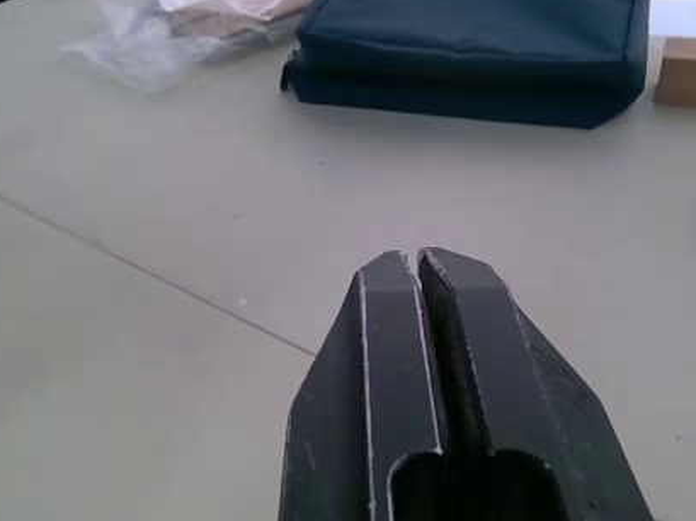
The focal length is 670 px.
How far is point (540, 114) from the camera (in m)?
0.441
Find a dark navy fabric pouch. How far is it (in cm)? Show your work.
Pixel: (485, 22)
Opposite edges: (298, 31), (649, 31)
Size in the image = 649 − 298 = 351 px
Physical size ≈ 23.1 cm
Distance from the camera = focal length × physical size ÷ size in the image = 670 × 23.1 ÷ 351 = 44.1 cm
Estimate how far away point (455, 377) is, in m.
0.068
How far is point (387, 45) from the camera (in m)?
0.445
